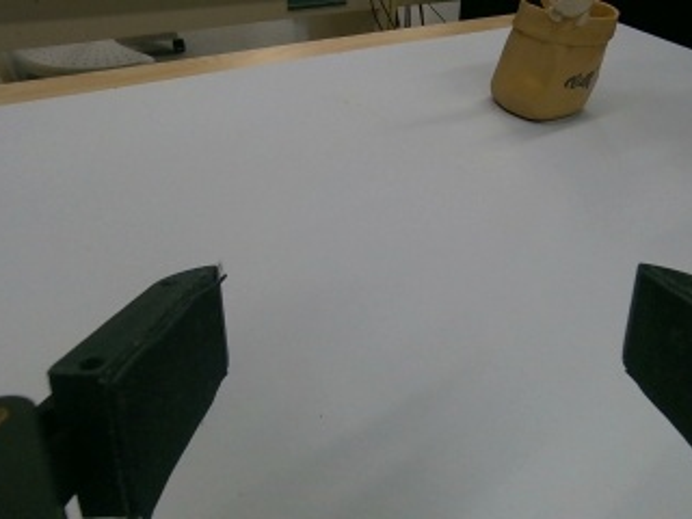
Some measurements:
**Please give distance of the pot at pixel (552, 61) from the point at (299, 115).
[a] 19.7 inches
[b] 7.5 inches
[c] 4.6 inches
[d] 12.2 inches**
b

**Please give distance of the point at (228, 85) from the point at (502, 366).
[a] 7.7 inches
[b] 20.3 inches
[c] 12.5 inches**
c

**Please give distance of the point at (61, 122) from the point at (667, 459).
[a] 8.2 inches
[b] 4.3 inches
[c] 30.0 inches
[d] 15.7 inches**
d

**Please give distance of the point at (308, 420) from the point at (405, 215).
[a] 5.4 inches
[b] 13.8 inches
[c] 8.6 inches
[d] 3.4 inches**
a

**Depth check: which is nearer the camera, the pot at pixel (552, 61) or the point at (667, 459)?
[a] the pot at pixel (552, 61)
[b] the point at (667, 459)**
b

